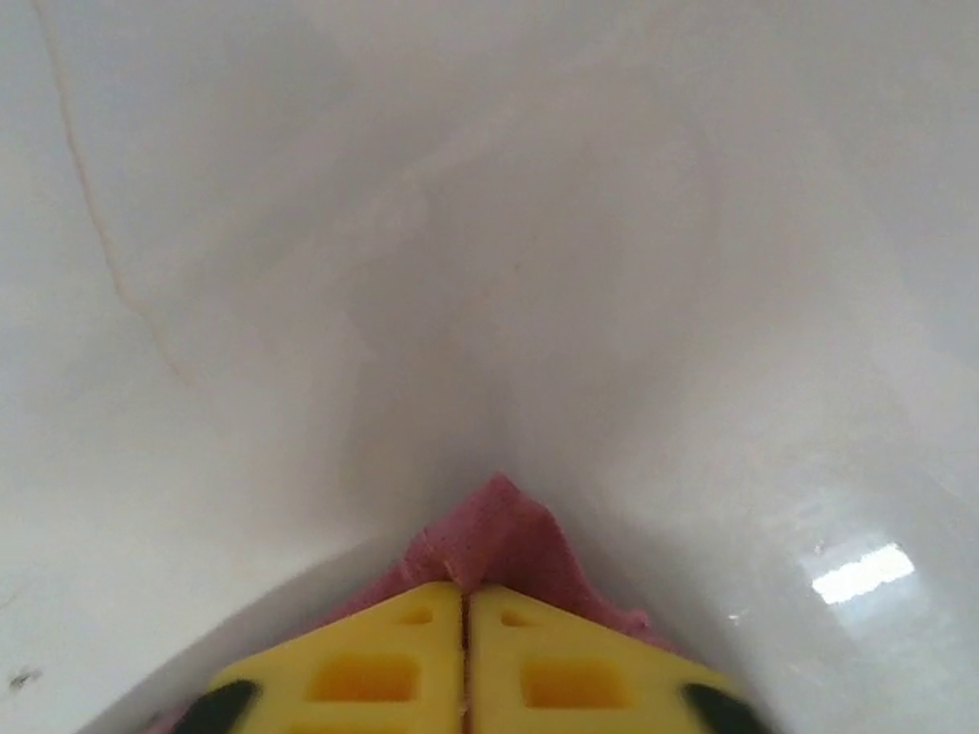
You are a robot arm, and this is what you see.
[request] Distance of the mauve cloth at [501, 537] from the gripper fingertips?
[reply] 0.5 in.
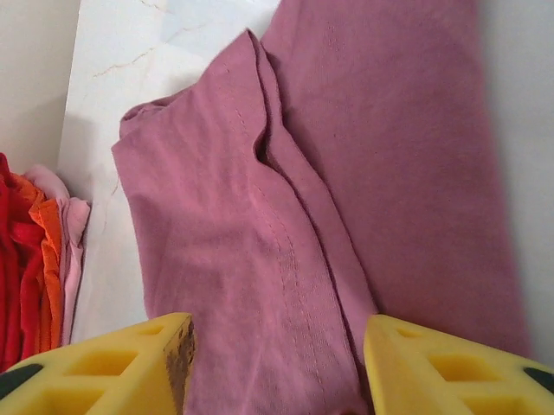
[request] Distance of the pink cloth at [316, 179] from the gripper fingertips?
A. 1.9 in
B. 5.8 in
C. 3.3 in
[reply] A.
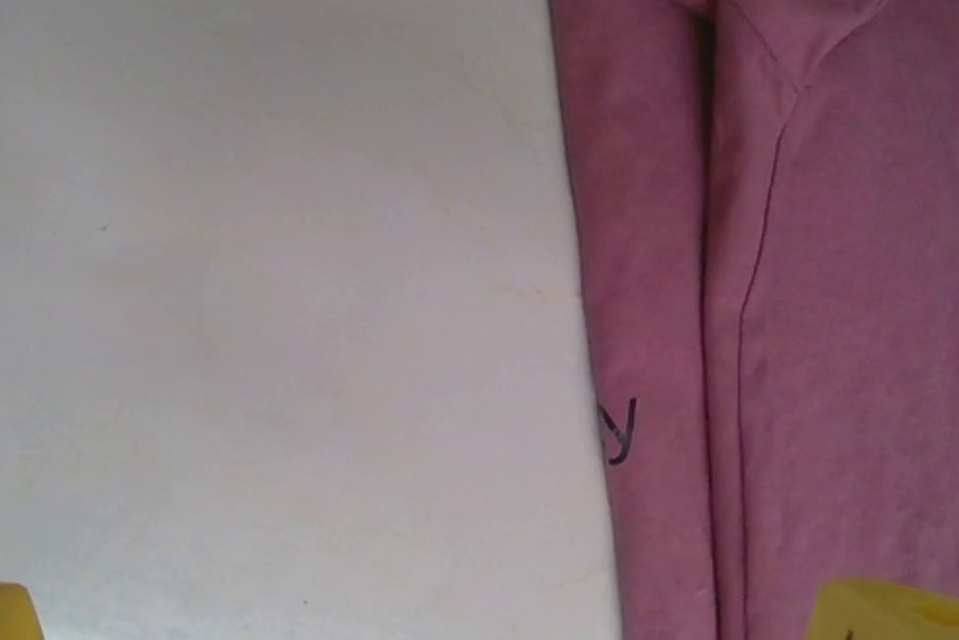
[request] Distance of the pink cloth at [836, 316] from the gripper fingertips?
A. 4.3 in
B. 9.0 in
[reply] B.
